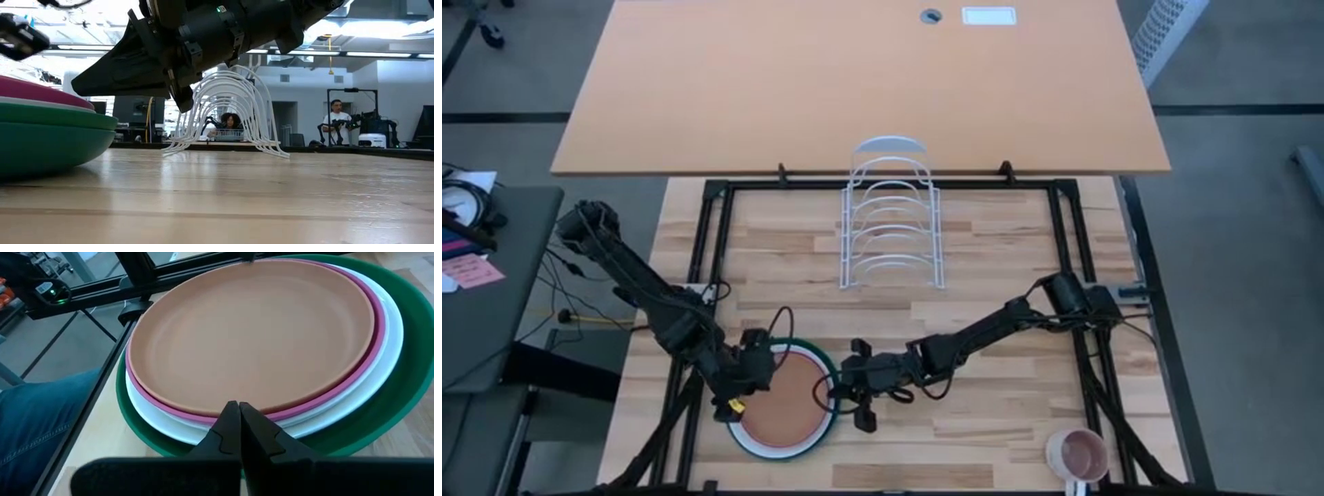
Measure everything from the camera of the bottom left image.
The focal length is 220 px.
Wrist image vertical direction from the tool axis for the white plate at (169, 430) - Down
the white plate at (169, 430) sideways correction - Left: 1.7 inches
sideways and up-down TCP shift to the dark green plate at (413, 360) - Right: 4.3 inches, then up: 0.7 inches
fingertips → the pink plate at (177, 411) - 1.8 inches
